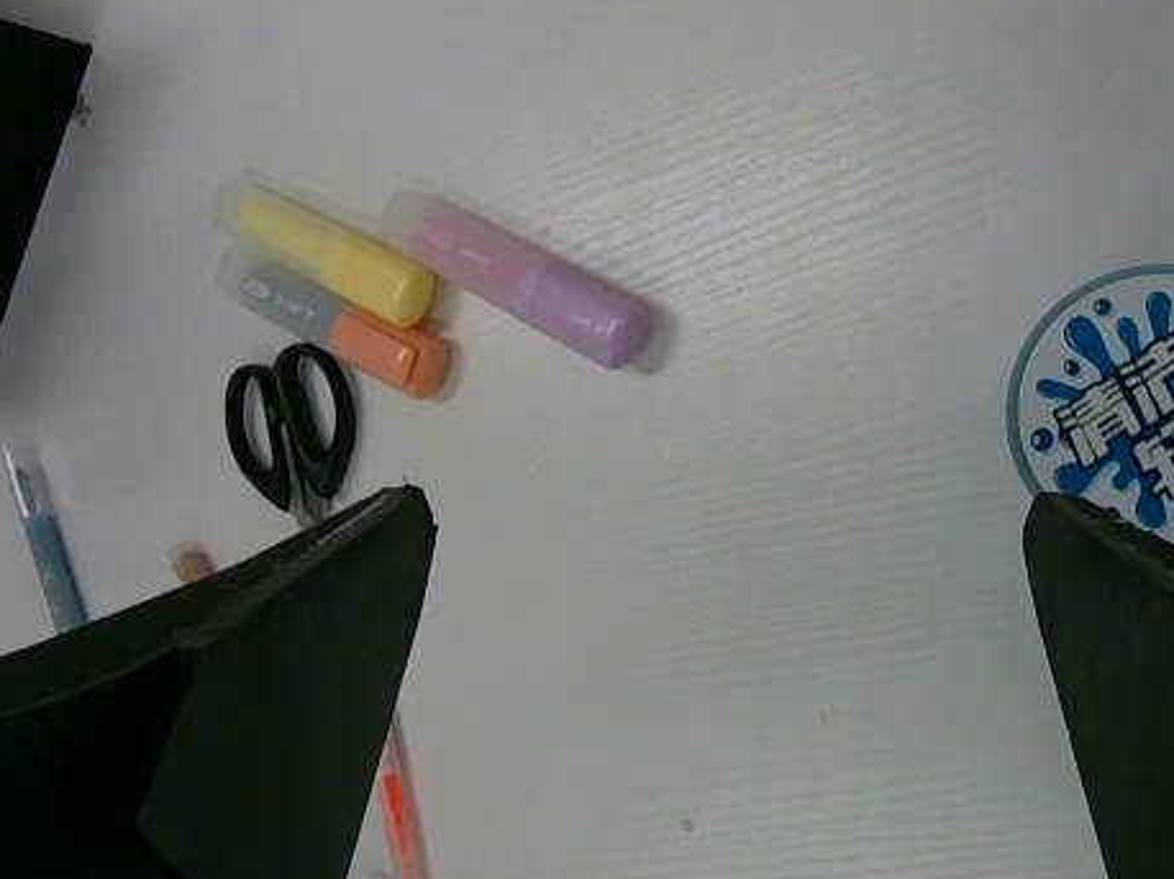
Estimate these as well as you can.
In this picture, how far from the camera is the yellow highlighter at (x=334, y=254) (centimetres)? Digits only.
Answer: 37.8
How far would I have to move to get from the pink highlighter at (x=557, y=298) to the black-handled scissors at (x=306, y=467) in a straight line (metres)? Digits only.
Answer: 0.138
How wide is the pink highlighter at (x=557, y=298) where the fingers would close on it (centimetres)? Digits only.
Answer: 2.3
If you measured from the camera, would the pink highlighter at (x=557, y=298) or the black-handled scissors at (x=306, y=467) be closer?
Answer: pink highlighter
